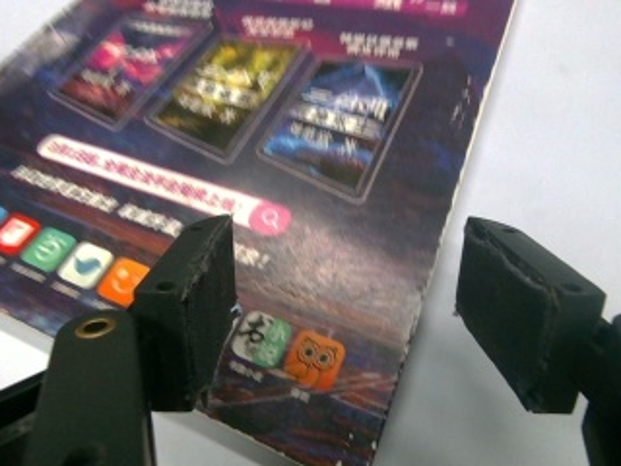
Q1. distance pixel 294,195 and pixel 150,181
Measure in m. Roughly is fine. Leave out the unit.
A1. 0.05

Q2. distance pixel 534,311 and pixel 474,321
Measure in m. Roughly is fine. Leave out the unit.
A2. 0.02

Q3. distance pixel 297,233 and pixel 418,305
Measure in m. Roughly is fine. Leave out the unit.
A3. 0.04

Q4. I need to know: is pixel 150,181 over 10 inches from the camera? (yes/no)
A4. No.

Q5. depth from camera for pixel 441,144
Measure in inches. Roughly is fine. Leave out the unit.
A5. 5

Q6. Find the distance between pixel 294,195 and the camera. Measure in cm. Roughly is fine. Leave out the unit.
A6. 13

